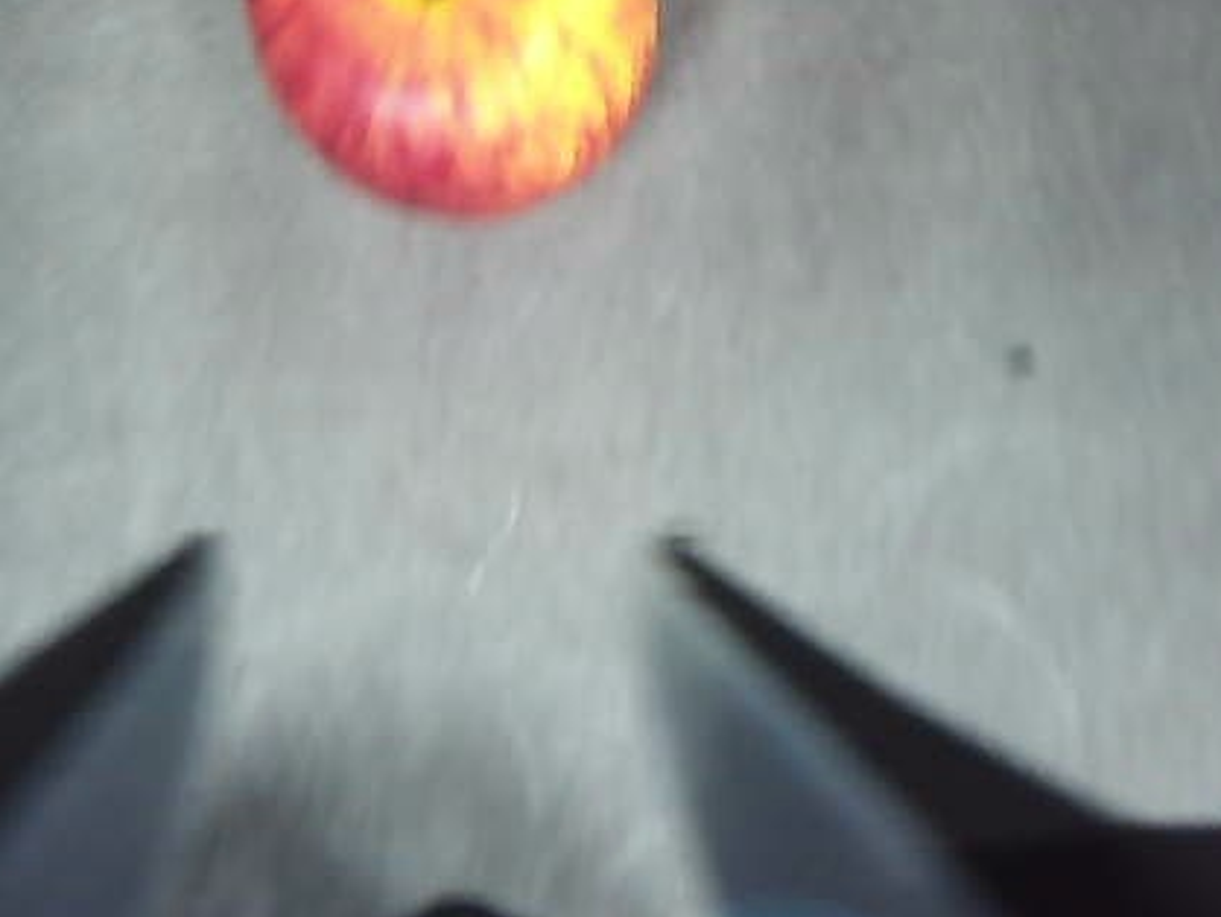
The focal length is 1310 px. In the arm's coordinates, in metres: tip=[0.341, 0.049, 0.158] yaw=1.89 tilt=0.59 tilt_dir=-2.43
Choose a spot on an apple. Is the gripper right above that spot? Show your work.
Apple: at (454, 4)
Going straight down, the gripper lands at: (608, 554)
Offset right in the image ≈ -0.018 m
Offset up in the image ≈ 0.093 m
Image right, in the arm's axes = (cos(yaw), sin(yaw)) = (cos(1.89), sin(1.89)) = (-0.314, 0.949)
Image up, in the arm's axes = (-sin(yaw), cos(yaw)) = (-0.949, -0.314)
Move = offset right × image right + offset up × image up = -0.018 × (-0.314, 0.949) + 0.093 × (-0.949, -0.314) = (-0.083, -0.046) m
Target = tip + move = (0.341, 0.049) + (-0.083, -0.046) = (0.258, 0.003) m
Distance to move = √((-0.083)² + (-0.046)²) = 0.095 m
Lined up (within 0.02 m)? 0.095 ≥ 0.02, so no
